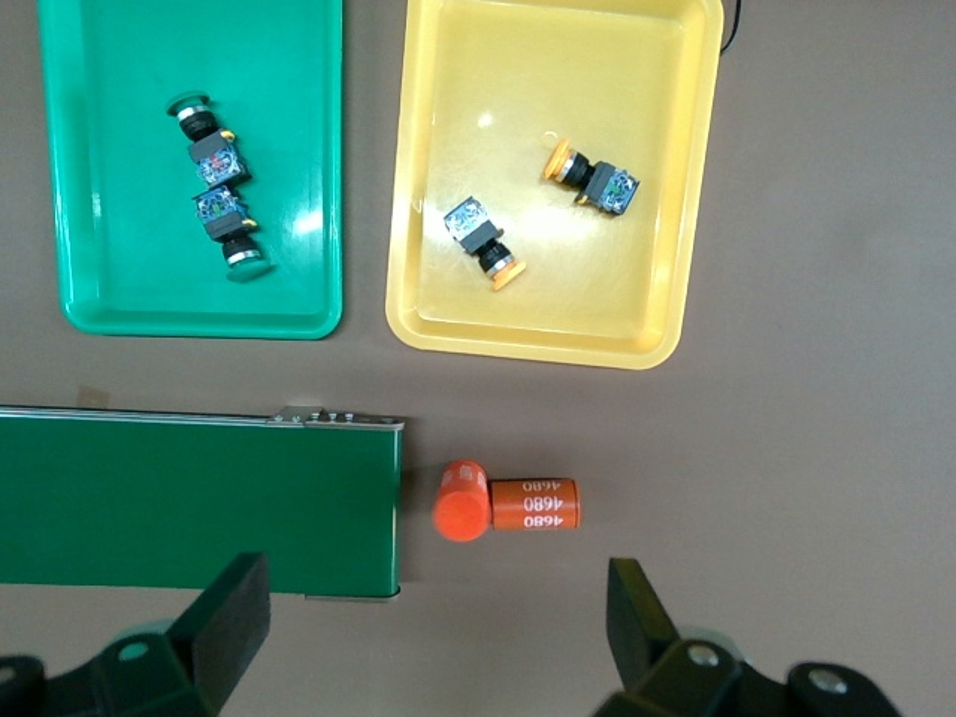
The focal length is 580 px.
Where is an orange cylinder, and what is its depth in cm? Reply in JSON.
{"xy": [542, 504], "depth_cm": 52.1}
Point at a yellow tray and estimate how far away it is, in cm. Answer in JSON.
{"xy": [505, 75], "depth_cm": 51.2}
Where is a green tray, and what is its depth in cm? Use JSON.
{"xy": [141, 265], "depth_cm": 53.3}
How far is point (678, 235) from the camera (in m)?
0.51
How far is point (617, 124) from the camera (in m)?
0.52
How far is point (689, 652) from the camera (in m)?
0.10
